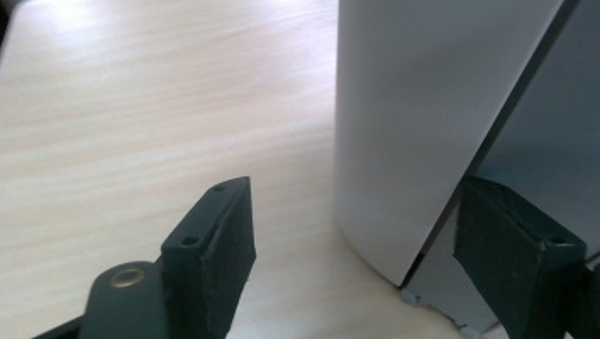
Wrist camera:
> camera to the point at 65,199 distance pls
Answer in cm.
21
> Tell me how far into the scene the point at 400,229 sits, measured from the camera. Answer in cm.
15
> What is the direct line distance between the point at 65,199 and the point at 400,229? Answer in cm.
19
> Depth to the point at 473,236, please. Answer in cm.
9
> Quick one: depth of the point at 200,333? Answer in cm.
7
